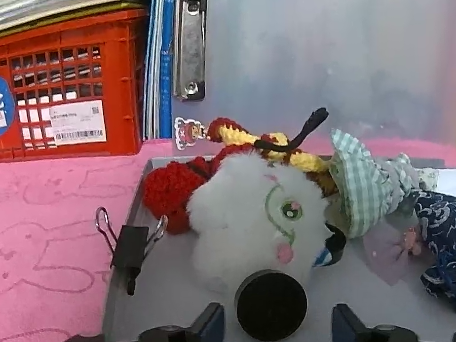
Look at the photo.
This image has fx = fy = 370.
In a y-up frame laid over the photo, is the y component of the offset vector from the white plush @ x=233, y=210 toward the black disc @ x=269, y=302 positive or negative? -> negative
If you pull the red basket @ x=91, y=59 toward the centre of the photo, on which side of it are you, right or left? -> right
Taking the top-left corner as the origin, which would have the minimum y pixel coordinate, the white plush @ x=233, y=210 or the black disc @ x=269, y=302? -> the white plush
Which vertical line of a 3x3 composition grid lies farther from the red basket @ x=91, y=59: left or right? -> right
